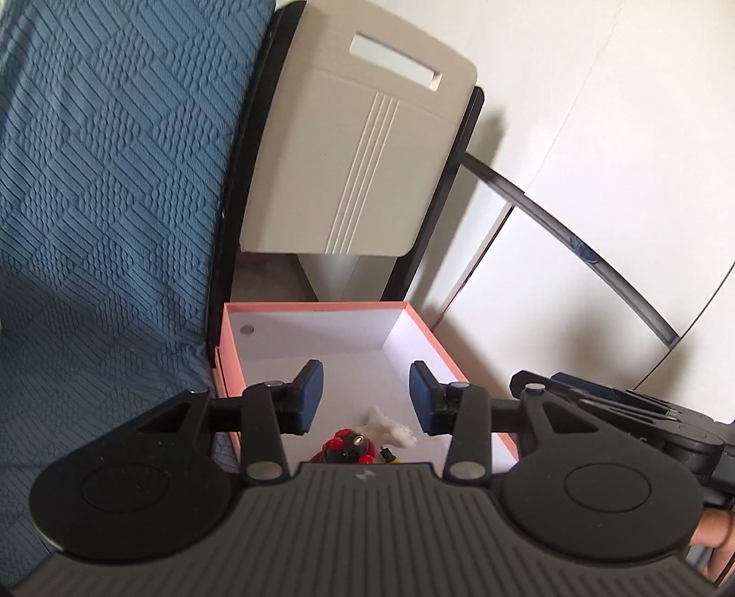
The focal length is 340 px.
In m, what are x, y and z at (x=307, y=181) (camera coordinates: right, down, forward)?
(-0.085, -0.133, 0.424)

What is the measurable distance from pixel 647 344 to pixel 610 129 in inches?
13.58

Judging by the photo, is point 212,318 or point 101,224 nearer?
point 101,224

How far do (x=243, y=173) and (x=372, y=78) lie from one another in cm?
20.2

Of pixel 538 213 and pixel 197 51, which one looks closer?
pixel 197 51

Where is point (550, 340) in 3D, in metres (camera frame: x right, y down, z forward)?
(0.310, 0.099, 0.526)

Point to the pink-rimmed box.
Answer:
(317,305)

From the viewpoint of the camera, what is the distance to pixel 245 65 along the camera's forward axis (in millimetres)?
296

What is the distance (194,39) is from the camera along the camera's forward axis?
0.252m

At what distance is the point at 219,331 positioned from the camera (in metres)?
0.451

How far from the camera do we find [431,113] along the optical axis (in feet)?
1.499

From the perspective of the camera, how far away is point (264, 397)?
0.085 m

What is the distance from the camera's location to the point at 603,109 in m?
0.407

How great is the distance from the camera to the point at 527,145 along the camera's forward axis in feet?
1.789

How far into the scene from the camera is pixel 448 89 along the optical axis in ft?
1.465

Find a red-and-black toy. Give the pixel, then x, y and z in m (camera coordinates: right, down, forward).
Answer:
(345, 447), at (-0.031, 0.192, 0.363)

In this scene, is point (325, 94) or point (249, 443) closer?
point (249, 443)

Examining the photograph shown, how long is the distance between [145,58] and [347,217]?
0.360m

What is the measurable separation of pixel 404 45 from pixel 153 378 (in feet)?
1.870
